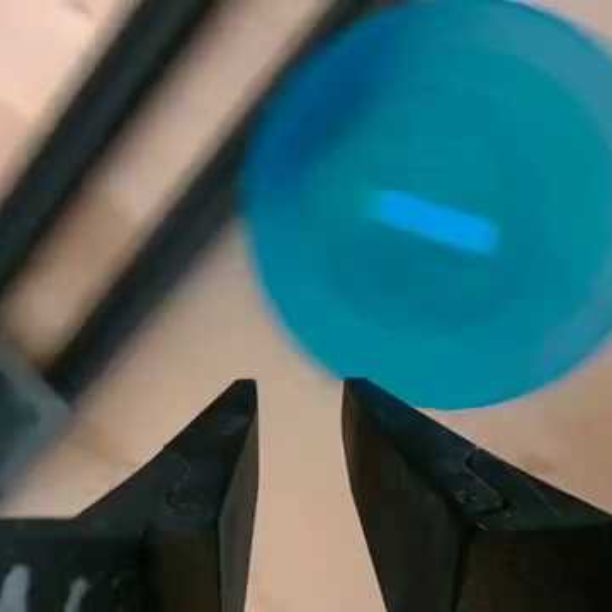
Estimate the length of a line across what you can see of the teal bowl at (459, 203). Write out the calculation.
Actual span ≈ 14.3 cm
Edges: (334, 40), (584, 360)
Apparent span = √((584 - 334)² + (360 - 40)²) = 406 px
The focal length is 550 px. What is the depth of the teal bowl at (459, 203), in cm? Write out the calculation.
Distance = focal length × actual span / apparent span = 550 × 14.3 / 406 = 19.4 cm
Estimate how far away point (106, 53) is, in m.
0.20
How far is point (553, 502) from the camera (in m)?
0.06
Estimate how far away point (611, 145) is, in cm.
18.3
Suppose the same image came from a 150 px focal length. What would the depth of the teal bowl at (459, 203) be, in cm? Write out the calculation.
Distance = focal length × actual span / apparent span = 150 × 14.3 / 406 = 5.3 cm
